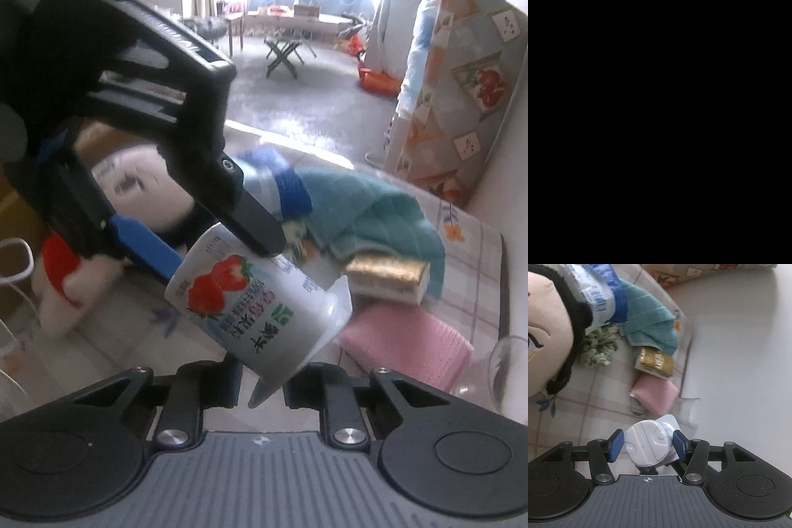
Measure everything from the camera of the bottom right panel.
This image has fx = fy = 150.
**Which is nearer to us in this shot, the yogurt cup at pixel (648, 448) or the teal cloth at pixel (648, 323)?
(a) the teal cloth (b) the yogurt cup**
b

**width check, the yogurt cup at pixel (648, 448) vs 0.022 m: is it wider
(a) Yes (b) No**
a

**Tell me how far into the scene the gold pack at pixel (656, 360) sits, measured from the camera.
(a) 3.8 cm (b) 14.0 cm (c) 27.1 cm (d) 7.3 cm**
c

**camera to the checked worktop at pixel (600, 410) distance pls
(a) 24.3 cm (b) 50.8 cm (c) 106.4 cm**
a

